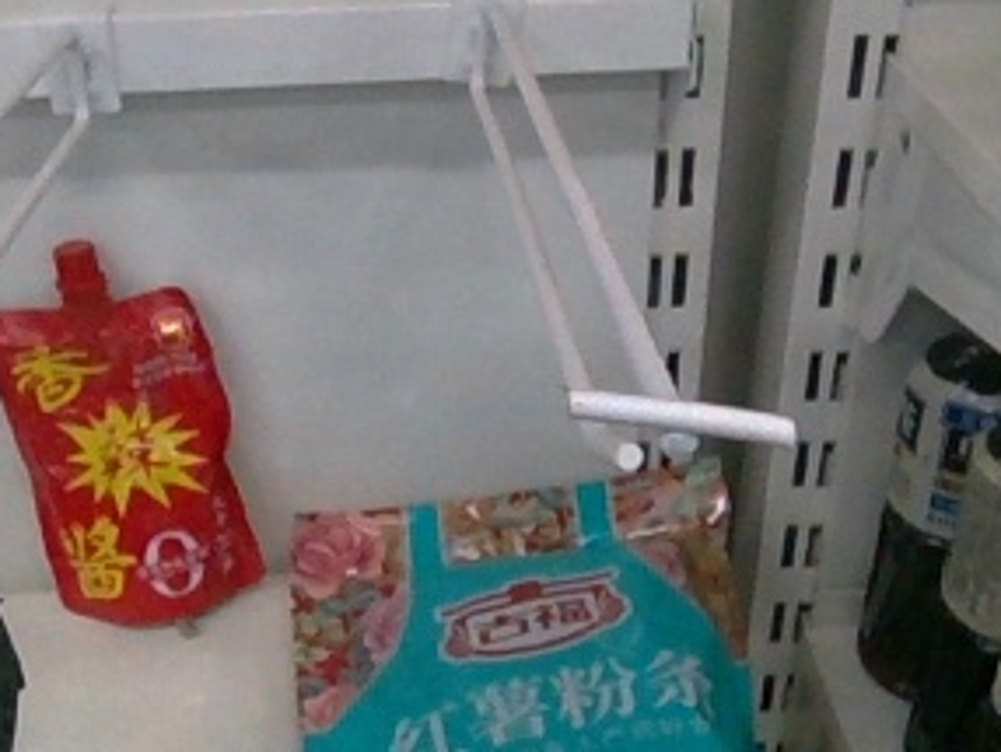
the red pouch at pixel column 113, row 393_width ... 90 mm
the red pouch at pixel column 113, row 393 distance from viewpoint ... 597 mm
